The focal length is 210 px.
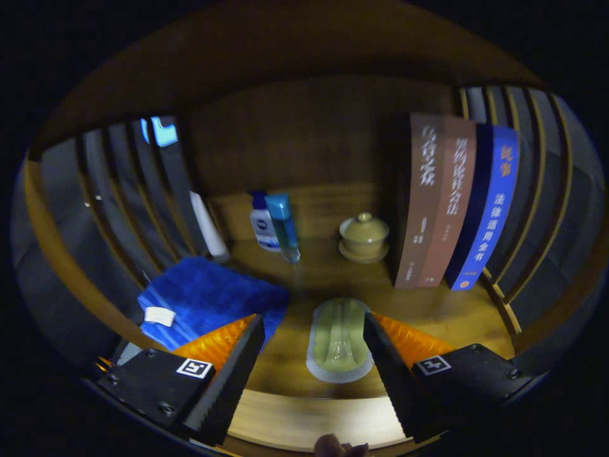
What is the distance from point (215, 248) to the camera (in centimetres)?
36.9

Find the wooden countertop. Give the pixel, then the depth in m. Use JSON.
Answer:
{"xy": [443, 318], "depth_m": 0.202}

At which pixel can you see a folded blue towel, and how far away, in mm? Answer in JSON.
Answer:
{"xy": [208, 298], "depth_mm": 222}

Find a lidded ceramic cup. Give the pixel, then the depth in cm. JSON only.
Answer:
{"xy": [364, 237], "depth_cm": 29.9}

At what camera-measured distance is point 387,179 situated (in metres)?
0.33

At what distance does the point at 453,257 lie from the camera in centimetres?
23.2

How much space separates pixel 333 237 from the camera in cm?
40.3

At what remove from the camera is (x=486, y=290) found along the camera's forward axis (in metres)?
0.21

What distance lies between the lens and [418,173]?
175 mm

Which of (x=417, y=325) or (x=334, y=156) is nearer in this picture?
(x=417, y=325)

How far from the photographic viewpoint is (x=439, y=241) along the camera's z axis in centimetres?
21.0

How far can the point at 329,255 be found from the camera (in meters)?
0.36

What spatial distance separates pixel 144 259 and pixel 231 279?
0.15 m

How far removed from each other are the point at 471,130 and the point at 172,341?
425mm

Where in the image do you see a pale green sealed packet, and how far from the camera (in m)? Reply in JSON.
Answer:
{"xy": [338, 343], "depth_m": 0.164}

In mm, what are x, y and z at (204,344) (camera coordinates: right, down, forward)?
(-57, 72, 88)

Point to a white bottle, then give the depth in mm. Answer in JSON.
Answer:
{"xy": [263, 225], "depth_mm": 356}

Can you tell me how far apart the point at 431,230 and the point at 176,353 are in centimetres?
25.9

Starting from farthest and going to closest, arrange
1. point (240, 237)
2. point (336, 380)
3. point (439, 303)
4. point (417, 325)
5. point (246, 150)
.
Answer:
point (240, 237) → point (246, 150) → point (439, 303) → point (417, 325) → point (336, 380)

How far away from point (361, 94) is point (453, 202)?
0.768 feet

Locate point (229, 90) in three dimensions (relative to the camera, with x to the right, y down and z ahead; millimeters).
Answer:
(-132, -273, 261)

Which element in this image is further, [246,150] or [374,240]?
[246,150]
